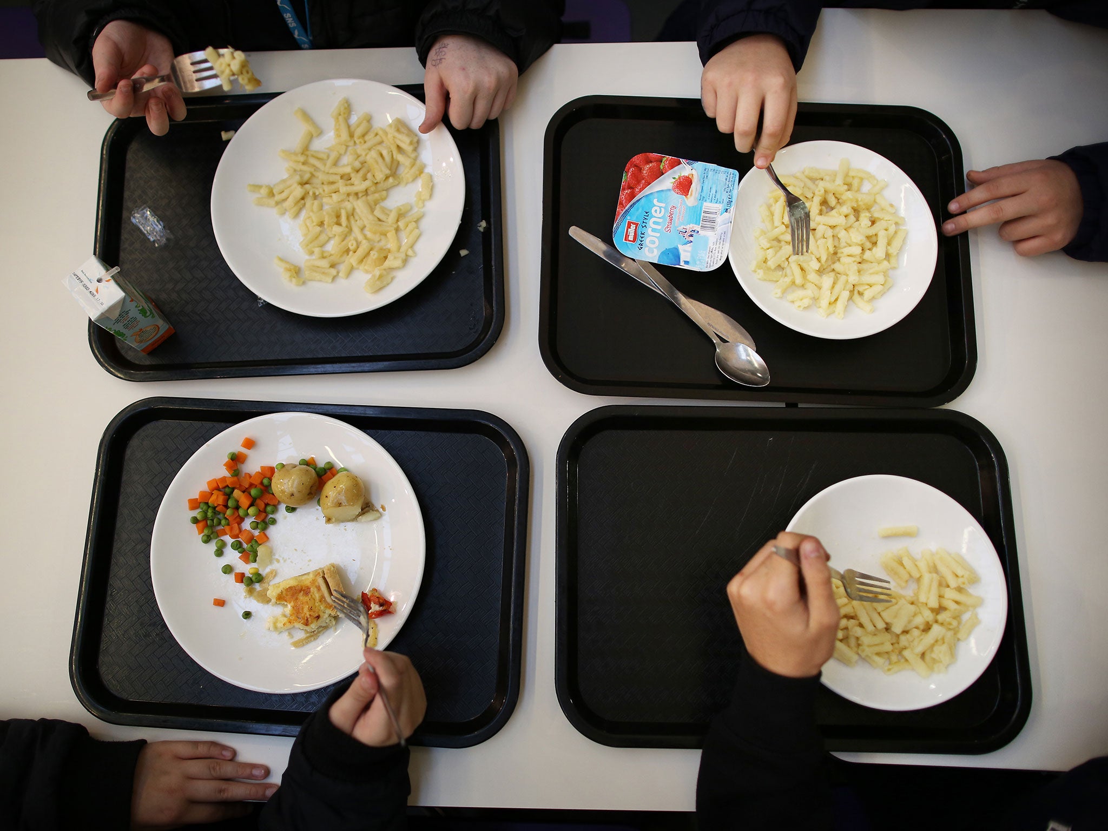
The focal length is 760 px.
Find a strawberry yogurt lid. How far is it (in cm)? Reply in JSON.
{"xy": [675, 211], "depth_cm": 71.3}
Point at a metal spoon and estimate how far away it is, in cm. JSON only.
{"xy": [725, 350], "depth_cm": 70.8}
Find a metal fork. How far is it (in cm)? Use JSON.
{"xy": [362, 621], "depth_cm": 65.3}
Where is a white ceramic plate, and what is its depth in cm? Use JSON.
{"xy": [291, 554], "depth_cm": 69.0}
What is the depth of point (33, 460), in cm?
72.0
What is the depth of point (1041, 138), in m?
0.760
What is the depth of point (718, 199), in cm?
71.1
